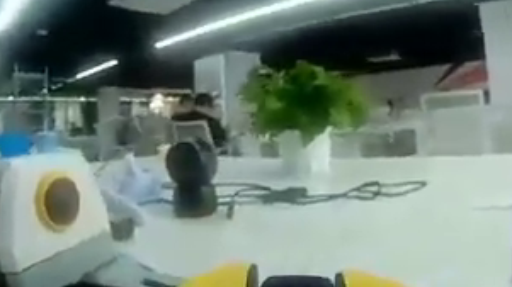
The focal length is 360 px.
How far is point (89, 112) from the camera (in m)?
4.649
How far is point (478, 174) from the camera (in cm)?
77.8
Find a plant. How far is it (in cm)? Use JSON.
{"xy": [303, 99], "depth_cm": 91.3}
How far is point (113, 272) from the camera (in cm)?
15.5
